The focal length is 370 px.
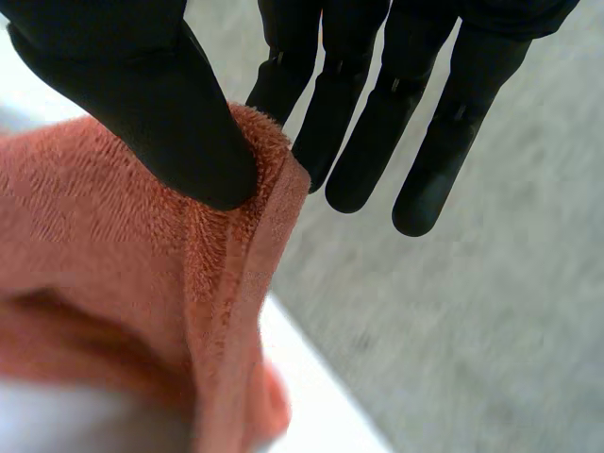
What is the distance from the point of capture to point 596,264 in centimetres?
47.2

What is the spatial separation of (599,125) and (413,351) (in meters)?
0.396

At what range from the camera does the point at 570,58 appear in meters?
0.500

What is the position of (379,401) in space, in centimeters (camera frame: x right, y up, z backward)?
(12.2, -26.8, -55.7)

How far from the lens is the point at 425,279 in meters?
0.553

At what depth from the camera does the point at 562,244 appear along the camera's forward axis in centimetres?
48.8

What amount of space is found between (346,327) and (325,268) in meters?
0.099

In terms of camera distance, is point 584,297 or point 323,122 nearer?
point 323,122

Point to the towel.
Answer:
(124,245)

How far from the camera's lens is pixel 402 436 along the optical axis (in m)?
0.543

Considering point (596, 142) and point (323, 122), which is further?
point (596, 142)

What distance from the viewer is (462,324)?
0.528 meters

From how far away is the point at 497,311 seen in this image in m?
0.511

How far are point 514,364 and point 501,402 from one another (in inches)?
2.17

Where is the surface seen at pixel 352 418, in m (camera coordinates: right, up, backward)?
(0.071, -0.257, -0.487)

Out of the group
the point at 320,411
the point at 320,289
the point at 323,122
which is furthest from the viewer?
the point at 320,289

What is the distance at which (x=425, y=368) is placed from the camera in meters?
0.543

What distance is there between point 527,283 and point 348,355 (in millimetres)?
277
